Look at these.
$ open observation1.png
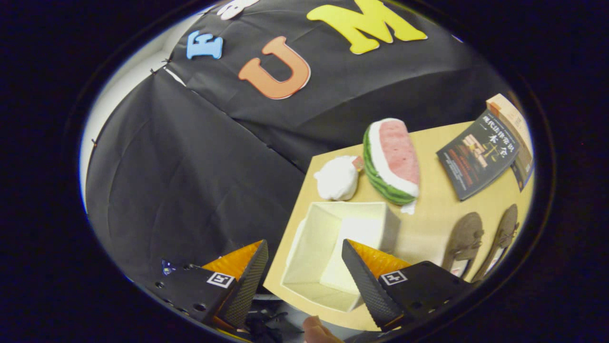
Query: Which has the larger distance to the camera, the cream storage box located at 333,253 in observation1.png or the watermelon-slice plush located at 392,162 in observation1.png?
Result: the cream storage box
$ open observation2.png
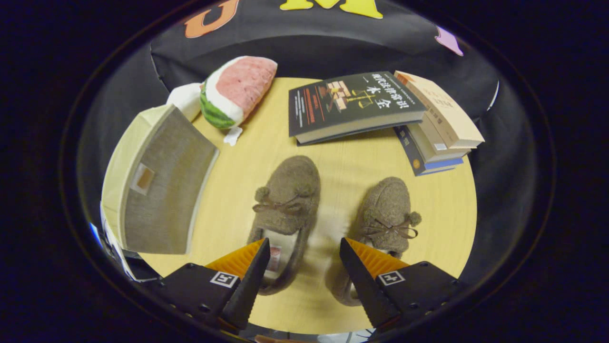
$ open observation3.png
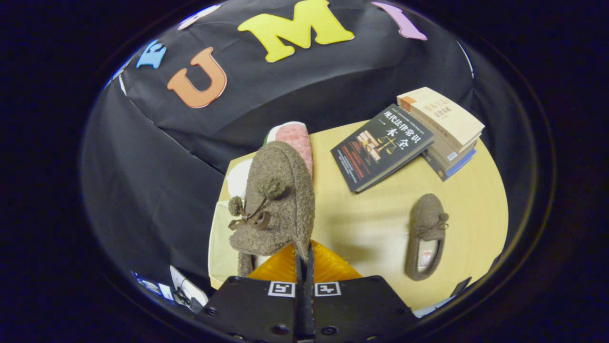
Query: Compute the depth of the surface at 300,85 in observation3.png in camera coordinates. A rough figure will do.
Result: 500 mm
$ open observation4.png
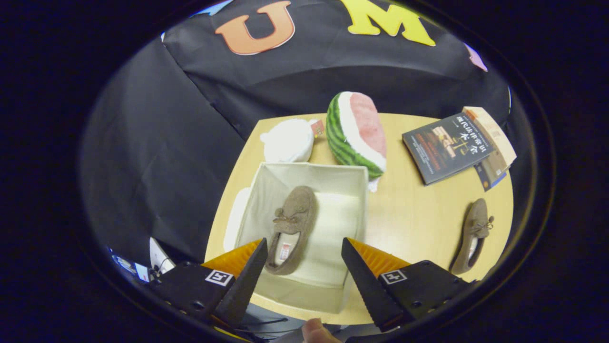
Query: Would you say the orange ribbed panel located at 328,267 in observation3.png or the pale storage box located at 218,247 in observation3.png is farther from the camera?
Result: the pale storage box
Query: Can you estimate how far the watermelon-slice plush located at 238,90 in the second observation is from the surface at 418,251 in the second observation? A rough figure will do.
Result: 502 mm
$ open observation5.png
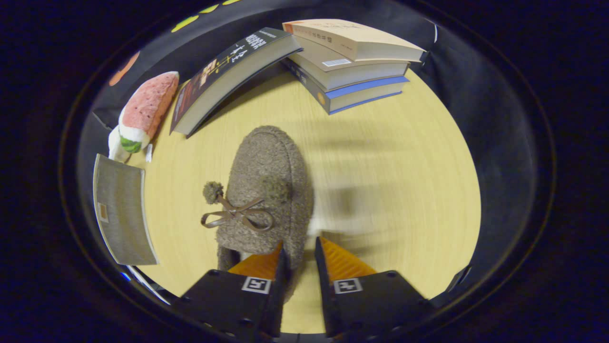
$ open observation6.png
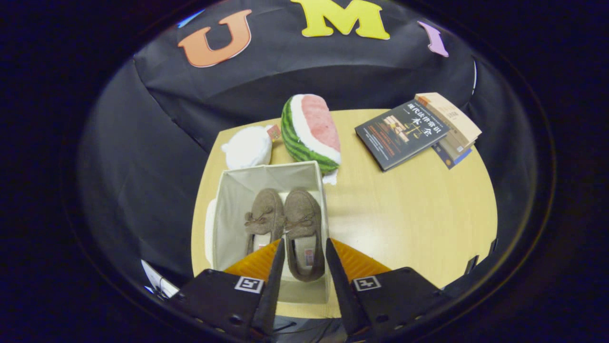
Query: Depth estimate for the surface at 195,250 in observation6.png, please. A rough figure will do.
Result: 321 mm
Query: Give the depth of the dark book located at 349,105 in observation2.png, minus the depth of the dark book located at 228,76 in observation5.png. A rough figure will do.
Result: 97 mm
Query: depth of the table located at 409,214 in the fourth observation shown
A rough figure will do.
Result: 290 mm
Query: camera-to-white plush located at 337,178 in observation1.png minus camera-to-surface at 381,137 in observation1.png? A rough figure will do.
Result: 90 mm
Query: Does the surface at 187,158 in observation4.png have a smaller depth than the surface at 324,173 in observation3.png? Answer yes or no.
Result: no
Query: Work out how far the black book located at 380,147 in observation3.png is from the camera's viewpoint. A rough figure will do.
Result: 356 mm
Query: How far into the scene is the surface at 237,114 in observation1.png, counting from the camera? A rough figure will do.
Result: 787 mm
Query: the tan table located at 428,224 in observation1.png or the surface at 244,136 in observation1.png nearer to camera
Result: the tan table located at 428,224 in observation1.png
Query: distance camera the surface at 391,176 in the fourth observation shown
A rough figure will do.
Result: 356 mm
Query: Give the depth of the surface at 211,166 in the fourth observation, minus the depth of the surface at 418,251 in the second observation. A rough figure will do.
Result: 547 mm
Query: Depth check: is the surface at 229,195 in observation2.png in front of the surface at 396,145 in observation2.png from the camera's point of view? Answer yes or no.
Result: yes
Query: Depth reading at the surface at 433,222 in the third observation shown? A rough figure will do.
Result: 217 mm
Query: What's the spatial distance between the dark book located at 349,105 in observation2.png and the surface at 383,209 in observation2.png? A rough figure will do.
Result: 205 mm
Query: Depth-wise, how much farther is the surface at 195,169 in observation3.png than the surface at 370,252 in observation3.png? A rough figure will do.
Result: 504 mm
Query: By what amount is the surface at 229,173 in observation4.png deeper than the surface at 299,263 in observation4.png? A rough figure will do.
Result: 564 mm
